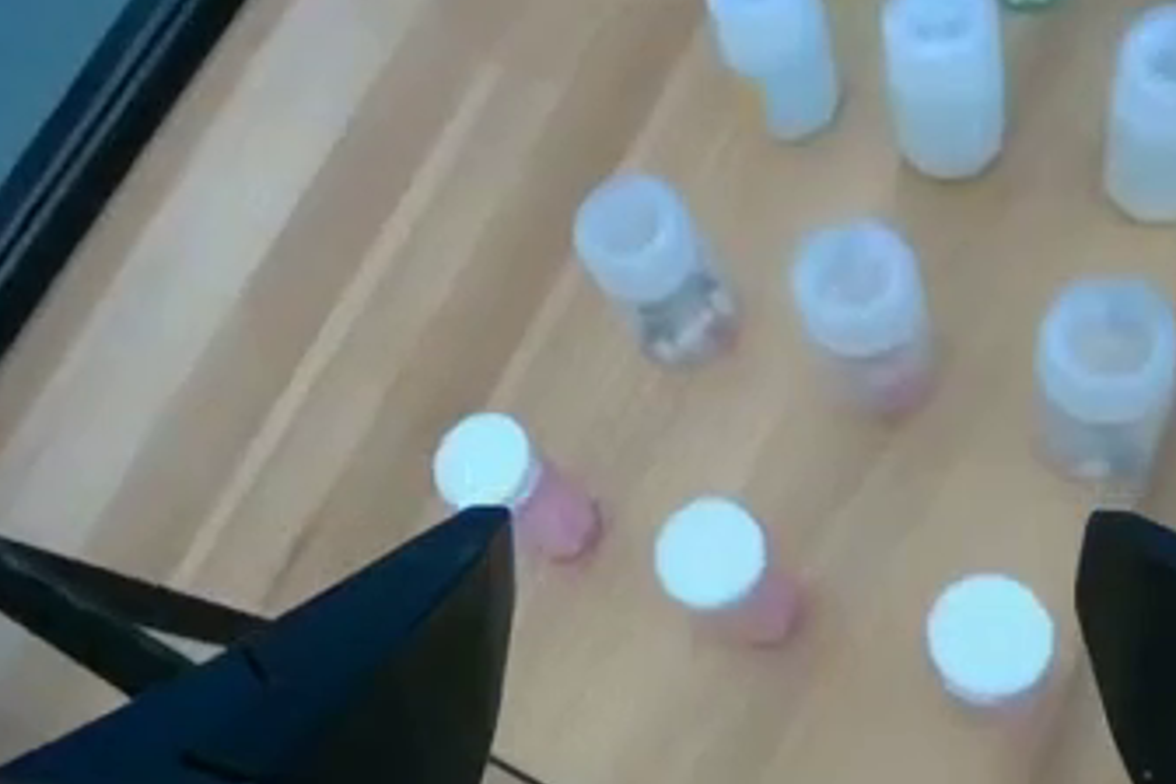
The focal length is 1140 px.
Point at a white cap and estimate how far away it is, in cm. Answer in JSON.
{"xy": [988, 628], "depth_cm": 24.4}
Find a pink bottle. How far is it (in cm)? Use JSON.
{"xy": [491, 474], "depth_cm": 29.2}
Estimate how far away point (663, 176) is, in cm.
39.1
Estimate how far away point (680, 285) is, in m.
0.321
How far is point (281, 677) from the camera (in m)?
0.071
